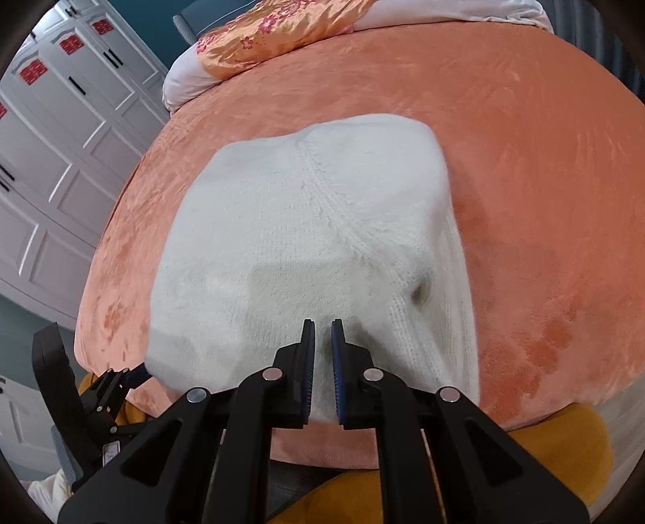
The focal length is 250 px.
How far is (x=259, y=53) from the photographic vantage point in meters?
0.648

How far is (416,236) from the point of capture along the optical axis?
11.8 cm

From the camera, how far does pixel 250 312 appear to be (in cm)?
14.0

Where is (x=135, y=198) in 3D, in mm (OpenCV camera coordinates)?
(-501, -169, 507)

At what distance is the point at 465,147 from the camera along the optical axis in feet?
0.653

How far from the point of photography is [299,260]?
14.3 cm

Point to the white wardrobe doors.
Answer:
[60, 133]

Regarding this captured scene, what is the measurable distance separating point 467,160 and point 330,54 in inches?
20.59

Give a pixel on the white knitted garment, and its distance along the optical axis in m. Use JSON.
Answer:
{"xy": [298, 241], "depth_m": 0.148}

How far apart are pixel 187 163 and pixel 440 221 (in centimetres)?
50.8

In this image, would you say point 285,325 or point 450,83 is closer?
point 285,325

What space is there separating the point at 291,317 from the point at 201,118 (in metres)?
0.722

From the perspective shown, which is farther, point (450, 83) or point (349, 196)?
point (450, 83)

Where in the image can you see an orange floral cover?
[278, 28]

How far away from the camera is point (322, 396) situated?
4.45 inches

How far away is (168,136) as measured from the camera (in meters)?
0.665

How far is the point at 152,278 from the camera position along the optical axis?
301 millimetres

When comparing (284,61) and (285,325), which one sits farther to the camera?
(284,61)

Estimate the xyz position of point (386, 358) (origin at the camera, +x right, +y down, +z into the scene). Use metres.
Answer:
(0.029, 0.045, 0.106)

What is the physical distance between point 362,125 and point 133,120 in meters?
1.800

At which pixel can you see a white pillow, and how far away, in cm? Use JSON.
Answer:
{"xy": [181, 81], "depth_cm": 71.8}
